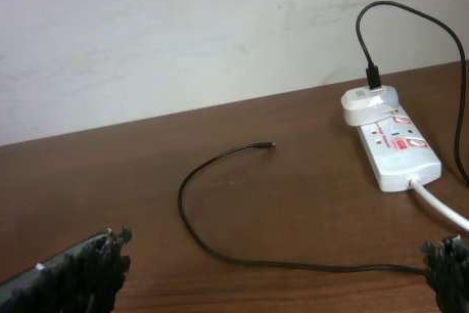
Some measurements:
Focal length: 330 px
**Question:** How far forward must the end effector still travel before its fingertips come level with the white adapter at pixel (403,159)? In mm, please. A rough figure will do. Digits only.
**Answer:** 236

**Question:** Is the white adapter at pixel (403,159) left or right of the gripper, and by how much? In mm, please. A rough figure will do. Digits only. Positive means right.
**Answer:** +128

